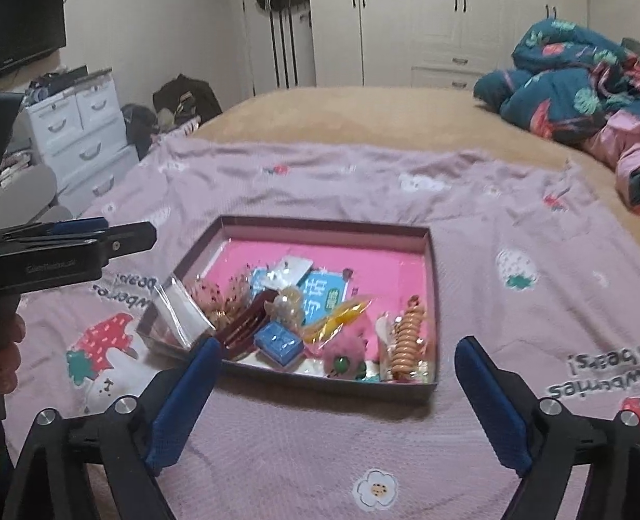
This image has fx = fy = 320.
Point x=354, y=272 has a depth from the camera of 39.4cm.
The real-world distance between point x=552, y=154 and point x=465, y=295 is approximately 73.2cm.
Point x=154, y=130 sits 157.4cm from the camera.
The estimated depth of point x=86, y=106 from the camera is 107.8cm.
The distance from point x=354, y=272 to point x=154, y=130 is 173.7cm.
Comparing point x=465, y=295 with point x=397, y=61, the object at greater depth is point x=397, y=61.
